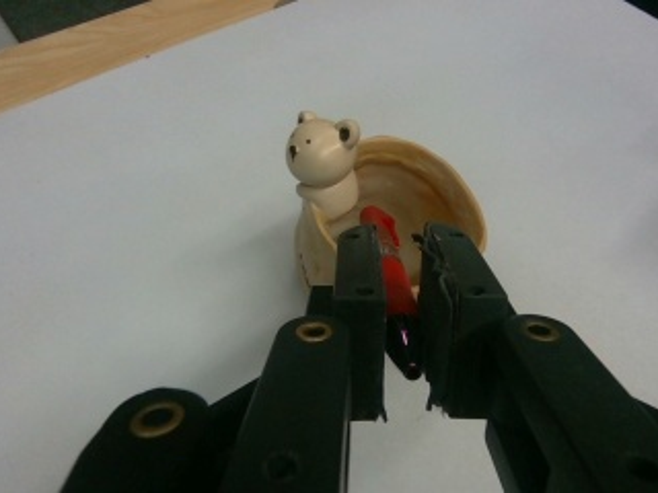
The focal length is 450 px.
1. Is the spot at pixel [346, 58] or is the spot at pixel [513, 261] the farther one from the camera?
The spot at pixel [346, 58]
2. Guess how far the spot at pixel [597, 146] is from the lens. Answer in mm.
310mm
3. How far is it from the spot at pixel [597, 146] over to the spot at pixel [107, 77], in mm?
354mm
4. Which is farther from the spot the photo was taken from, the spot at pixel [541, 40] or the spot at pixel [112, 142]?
The spot at pixel [541, 40]
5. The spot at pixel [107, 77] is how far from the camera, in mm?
322mm
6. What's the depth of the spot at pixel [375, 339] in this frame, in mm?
80mm
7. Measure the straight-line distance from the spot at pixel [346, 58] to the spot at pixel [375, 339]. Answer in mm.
312mm
